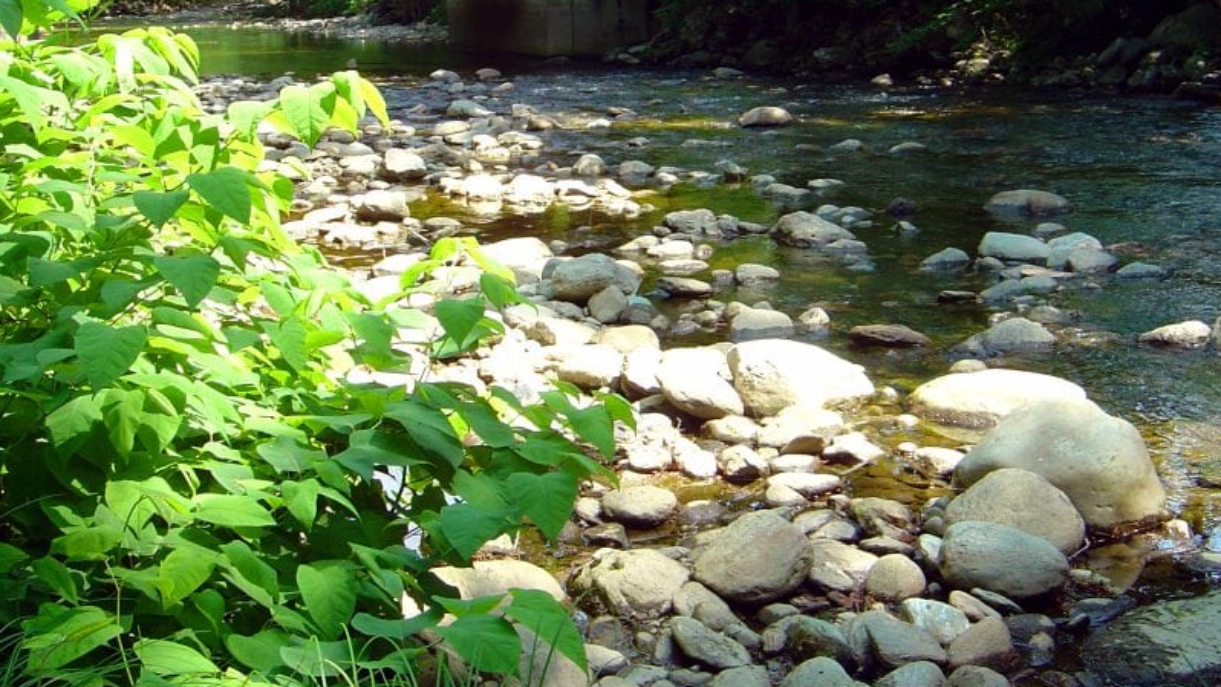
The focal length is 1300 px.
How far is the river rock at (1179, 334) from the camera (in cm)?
467.6
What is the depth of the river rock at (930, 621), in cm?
272.9
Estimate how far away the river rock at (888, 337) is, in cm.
488.5
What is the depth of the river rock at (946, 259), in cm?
601.2
